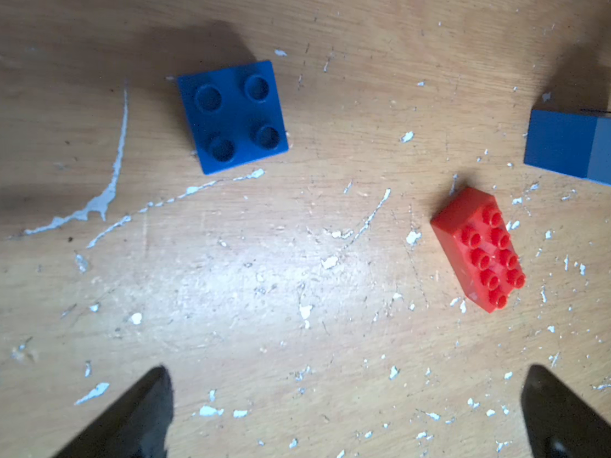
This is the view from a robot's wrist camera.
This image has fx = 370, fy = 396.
The alignment correction needed for the blue brick located at (229, 98) in the tool frame is 4 centimetres left and 5 centimetres up.
The along-axis distance from the fingertips to the longer red lego brick located at (467, 224) works out to 10 centimetres.
To center on the longer red lego brick located at (467, 224), the arm must translate right.
The scene depth at the blue brick located at (229, 98) is 13 centimetres.
